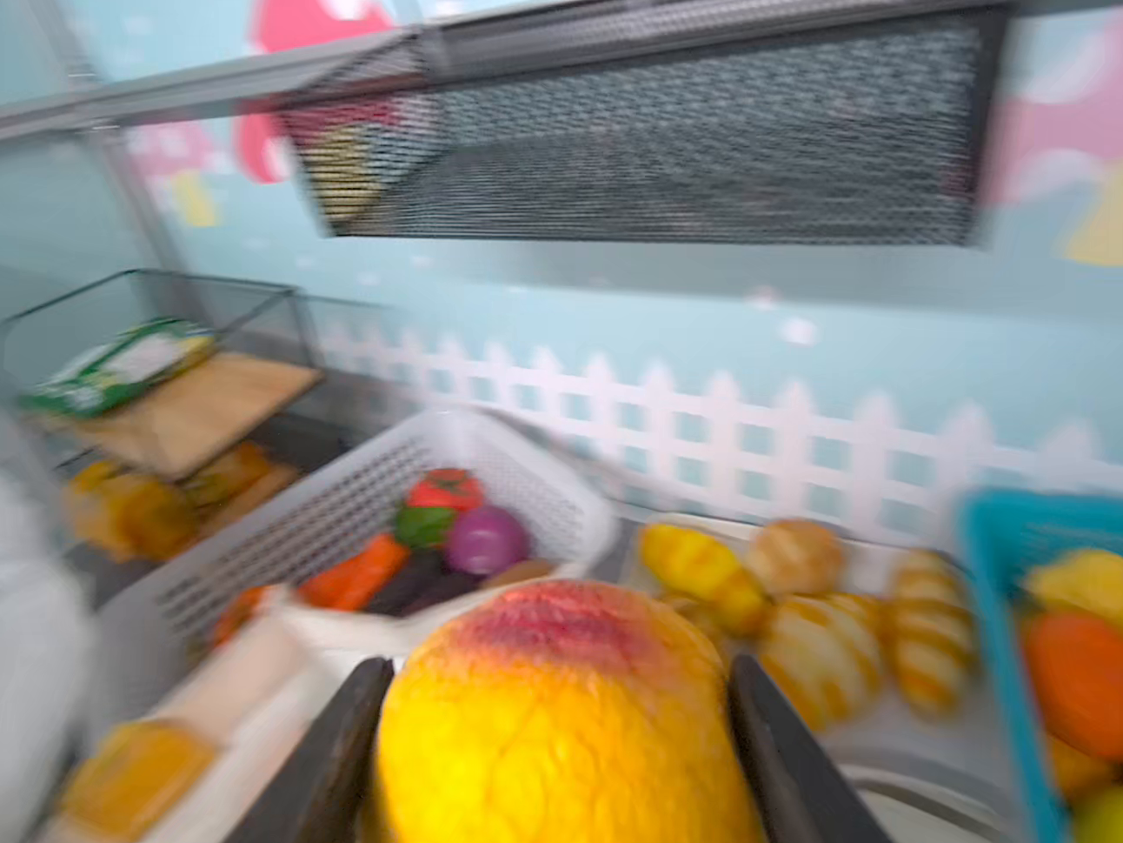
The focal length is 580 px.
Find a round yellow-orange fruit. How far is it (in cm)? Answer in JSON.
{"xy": [561, 790], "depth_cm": 6.4}
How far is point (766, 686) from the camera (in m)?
0.084
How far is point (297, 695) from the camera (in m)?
0.269
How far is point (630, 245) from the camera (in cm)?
49.6
